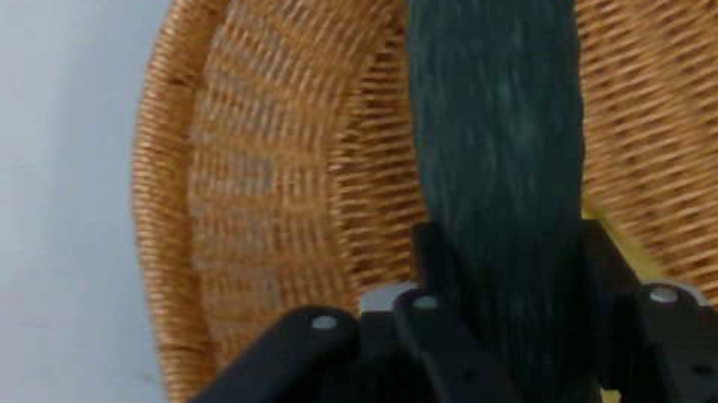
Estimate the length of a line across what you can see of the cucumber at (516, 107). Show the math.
True size ≈ 3.3 cm
Endpoints: (413, 115), (581, 102)
Apparent size = √((581 - 413)² + (115 - 102)²) = 169 px
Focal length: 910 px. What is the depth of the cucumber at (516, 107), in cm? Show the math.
Depth = focal length × true size / apparent size = 910 × 3.3 / 169 = 17.8 cm
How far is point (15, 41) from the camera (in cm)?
36.4
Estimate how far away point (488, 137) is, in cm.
17.5
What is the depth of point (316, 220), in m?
0.31
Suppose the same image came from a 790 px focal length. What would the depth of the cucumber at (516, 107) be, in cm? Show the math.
Depth = focal length × true size / apparent size = 790 × 3.3 / 169 = 15.4 cm
